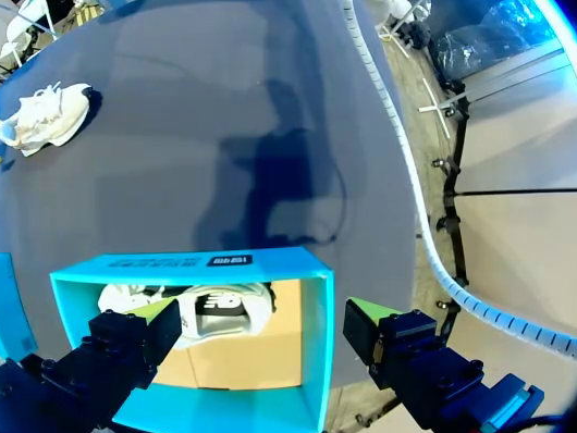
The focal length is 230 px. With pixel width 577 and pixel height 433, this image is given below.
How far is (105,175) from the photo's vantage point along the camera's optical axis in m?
0.311

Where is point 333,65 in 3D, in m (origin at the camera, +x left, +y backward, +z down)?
(-0.095, -0.369, -0.288)

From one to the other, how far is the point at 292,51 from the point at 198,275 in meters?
0.412

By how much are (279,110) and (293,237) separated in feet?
0.697

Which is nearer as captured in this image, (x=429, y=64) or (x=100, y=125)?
(x=100, y=125)

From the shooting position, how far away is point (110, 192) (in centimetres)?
31.5

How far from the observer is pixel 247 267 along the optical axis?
253 millimetres

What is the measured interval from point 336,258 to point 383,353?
12.29 inches

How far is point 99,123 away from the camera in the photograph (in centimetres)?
30.3

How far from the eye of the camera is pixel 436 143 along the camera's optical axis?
132.7 cm

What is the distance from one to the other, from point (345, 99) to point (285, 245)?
0.282m

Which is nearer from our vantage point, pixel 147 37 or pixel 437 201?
pixel 147 37

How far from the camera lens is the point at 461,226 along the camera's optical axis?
4.002 ft

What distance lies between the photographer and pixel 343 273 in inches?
15.14

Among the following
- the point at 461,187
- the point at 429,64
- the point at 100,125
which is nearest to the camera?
the point at 100,125

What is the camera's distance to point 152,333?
7.1cm

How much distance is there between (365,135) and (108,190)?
18.60 inches

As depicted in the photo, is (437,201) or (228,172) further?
(437,201)

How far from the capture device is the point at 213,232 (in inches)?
13.68

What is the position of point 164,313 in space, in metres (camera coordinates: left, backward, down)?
(0.055, -0.087, 0.045)

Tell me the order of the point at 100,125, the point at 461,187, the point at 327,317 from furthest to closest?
the point at 461,187, the point at 100,125, the point at 327,317

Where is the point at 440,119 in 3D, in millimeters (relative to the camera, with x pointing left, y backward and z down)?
(-1151, -1327, -706)

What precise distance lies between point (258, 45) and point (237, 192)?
0.288 meters
